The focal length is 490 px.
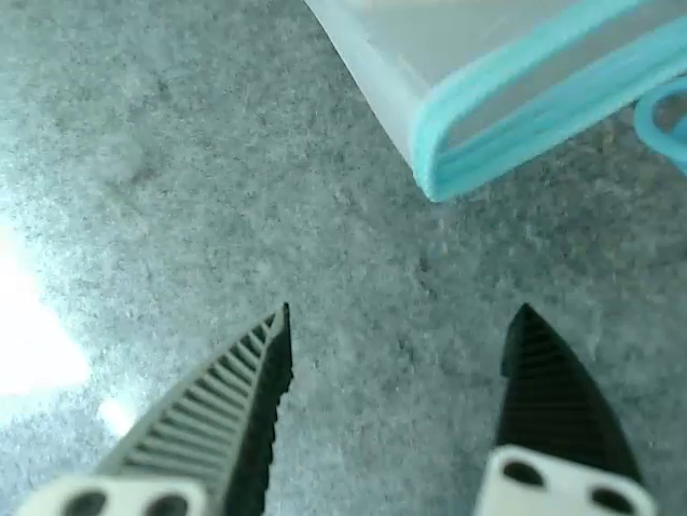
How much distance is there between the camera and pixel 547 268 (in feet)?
0.860

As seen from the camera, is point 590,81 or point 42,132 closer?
point 590,81

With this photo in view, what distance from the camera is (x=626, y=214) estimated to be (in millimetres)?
259

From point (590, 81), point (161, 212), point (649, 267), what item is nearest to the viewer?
point (590, 81)

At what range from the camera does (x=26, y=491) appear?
0.285 meters

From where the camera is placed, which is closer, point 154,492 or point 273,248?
point 154,492

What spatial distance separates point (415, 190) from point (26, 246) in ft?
0.768

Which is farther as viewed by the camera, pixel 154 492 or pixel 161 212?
pixel 161 212

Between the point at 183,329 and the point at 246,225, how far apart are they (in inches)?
2.77

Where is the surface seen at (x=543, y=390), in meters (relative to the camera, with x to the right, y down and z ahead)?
(0.038, 0.025, 0.094)

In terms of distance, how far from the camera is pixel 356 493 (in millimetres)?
265

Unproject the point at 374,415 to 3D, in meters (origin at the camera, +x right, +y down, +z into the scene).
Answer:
(0.017, 0.086, 0.267)

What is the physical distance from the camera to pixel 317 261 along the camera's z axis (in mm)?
275

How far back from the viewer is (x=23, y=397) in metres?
0.288

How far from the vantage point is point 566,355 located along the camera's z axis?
0.338ft

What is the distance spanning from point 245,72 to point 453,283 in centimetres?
17.0

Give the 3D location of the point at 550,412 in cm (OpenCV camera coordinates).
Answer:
(3.7, 2.8, 8.8)

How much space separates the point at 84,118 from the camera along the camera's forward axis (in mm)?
294

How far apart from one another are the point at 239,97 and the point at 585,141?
0.194 m

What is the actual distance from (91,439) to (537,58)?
29.6 cm

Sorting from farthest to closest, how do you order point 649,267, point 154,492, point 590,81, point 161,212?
1. point 161,212
2. point 649,267
3. point 590,81
4. point 154,492

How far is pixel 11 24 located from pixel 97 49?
0.205 ft

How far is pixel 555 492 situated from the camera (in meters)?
0.070
